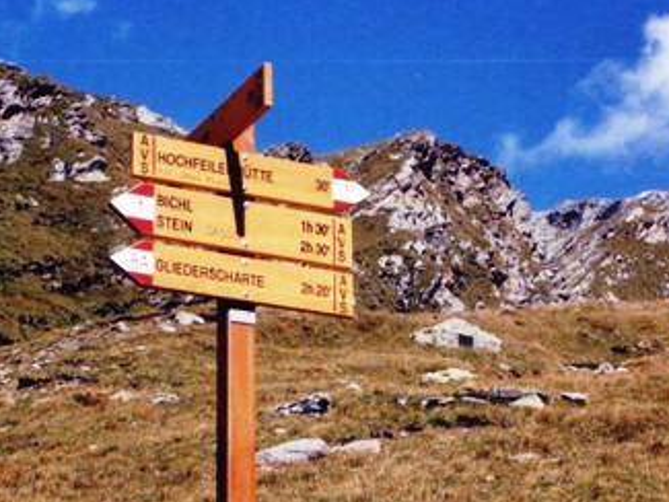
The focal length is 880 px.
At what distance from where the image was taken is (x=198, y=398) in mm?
28049

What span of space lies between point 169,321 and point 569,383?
58.6 feet

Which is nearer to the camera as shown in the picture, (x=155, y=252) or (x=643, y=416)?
(x=155, y=252)

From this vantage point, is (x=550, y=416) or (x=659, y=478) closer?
(x=659, y=478)

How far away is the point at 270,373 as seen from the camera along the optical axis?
30.8 meters

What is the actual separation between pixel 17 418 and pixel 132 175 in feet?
74.1

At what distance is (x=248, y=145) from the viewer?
300 inches

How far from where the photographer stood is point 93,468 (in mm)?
21018

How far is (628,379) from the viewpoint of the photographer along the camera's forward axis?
2651cm

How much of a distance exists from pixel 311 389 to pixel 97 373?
27.0ft

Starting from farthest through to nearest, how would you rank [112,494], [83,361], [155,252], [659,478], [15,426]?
[83,361] > [15,426] > [112,494] > [659,478] > [155,252]

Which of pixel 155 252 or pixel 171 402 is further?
pixel 171 402

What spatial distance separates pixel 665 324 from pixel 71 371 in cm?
2837

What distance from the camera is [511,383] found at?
26150 mm

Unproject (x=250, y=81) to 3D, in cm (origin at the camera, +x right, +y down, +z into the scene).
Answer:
(-64, -132, 719)

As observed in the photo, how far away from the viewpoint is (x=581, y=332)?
139 feet

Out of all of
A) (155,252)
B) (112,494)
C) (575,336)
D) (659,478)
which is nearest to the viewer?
(155,252)

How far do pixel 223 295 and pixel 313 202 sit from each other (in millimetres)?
1168

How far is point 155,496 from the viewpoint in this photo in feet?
61.1

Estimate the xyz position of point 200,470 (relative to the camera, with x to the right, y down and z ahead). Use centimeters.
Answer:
(-297, 493, 2006)

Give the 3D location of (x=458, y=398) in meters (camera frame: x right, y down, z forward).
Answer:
(3.48, 4.17, 24.55)

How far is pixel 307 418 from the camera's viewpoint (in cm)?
2389

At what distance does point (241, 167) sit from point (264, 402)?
2003cm
